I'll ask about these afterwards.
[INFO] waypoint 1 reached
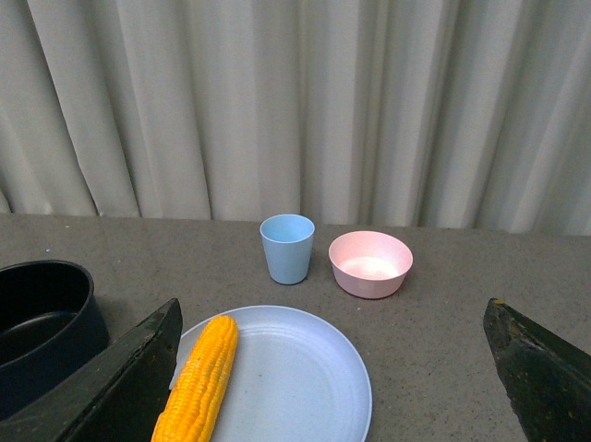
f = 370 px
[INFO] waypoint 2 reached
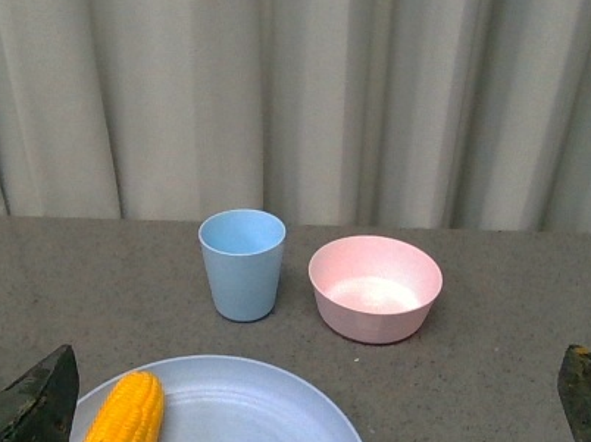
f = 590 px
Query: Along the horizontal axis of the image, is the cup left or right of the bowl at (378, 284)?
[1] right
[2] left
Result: [2]
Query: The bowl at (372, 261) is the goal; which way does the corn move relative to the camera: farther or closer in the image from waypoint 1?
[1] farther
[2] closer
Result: [1]
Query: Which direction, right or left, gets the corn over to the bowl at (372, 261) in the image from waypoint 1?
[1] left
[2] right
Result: [2]
